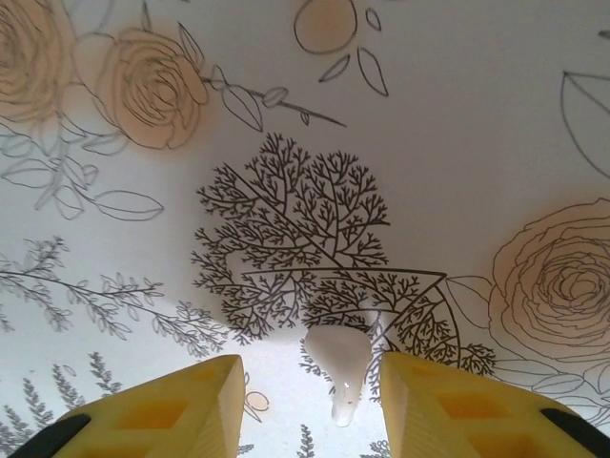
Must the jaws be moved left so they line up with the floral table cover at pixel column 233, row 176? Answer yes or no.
Yes.

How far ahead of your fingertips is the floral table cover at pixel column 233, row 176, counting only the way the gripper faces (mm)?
16 mm.

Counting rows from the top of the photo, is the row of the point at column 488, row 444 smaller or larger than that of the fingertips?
Larger.

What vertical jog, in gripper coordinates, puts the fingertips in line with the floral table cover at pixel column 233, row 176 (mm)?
46 mm up.

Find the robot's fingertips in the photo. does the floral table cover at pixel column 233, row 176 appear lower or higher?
Higher.

